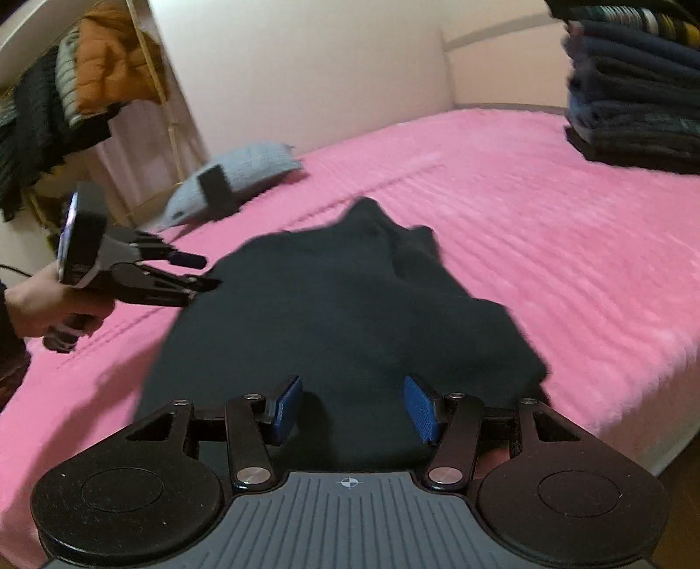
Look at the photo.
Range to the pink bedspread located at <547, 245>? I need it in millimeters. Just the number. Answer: 236
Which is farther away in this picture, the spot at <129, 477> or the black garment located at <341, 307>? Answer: black garment located at <341, 307>
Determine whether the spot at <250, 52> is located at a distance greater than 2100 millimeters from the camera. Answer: Nope
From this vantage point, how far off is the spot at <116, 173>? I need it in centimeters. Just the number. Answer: 161.7
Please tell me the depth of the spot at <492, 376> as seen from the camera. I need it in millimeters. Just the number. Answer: 144
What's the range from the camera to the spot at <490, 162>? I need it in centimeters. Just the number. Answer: 45.0
